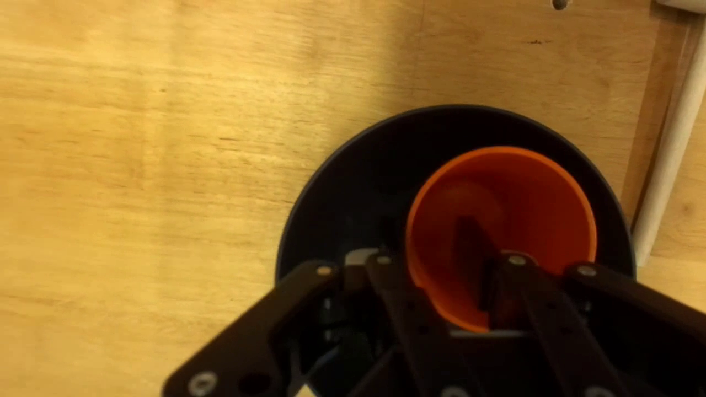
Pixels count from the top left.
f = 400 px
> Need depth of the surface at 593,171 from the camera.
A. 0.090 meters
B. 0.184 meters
B
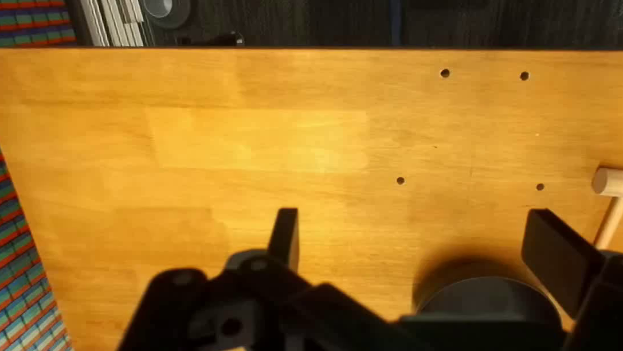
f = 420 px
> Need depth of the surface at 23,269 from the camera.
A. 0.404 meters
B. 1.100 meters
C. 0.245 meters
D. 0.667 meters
D
